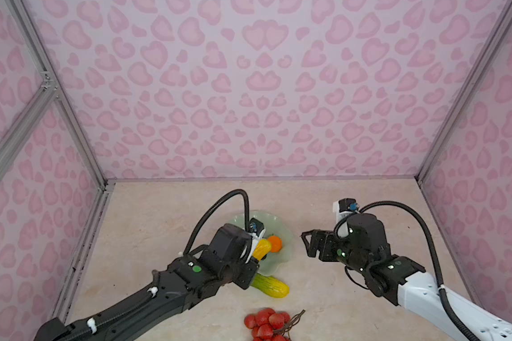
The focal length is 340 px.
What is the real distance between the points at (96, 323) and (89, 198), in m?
0.858
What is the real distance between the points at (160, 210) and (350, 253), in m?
0.686
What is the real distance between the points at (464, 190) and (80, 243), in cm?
125.0
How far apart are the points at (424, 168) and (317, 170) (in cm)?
38.1
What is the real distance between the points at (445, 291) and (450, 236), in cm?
68.8
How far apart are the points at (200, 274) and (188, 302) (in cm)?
5.0
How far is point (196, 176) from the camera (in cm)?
126.3
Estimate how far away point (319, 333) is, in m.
0.875
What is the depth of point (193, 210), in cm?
114.7
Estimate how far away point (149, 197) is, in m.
1.202
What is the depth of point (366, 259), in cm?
65.7
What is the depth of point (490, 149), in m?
0.944
